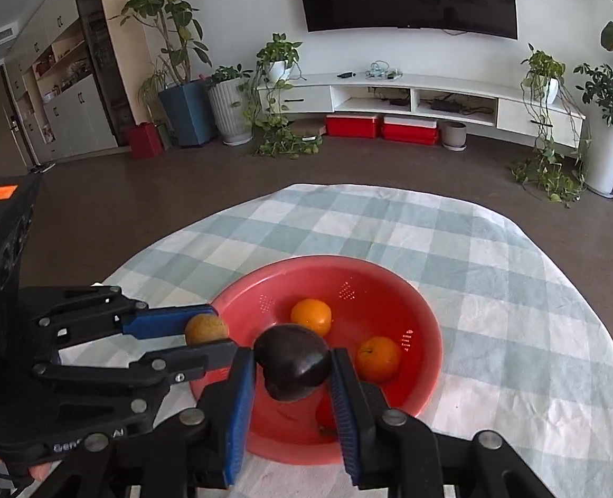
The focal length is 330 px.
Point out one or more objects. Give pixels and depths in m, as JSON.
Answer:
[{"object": "dark plum", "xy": [294, 362], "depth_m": 0.107}]

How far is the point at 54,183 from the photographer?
2.988 metres

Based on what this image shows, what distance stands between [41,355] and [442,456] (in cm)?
17.0

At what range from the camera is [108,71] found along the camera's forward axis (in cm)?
245.8

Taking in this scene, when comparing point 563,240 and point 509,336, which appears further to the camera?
point 563,240

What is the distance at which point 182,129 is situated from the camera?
2.420 metres

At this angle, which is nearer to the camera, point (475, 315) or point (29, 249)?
point (475, 315)

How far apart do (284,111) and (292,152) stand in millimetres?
298

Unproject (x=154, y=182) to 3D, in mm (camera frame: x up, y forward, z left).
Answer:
(488, 2100, 1070)

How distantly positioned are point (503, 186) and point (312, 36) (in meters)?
1.573

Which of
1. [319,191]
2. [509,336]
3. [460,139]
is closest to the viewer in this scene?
[509,336]

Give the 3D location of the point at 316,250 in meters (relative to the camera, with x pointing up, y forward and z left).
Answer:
(-0.001, 0.416, -0.013)

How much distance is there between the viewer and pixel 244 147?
2.284 m

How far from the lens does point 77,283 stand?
133.3 cm

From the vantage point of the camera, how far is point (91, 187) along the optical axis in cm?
240.3

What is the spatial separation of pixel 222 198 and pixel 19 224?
1649 millimetres

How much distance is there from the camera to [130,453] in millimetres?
60

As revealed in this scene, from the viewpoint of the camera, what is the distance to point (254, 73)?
2153 millimetres
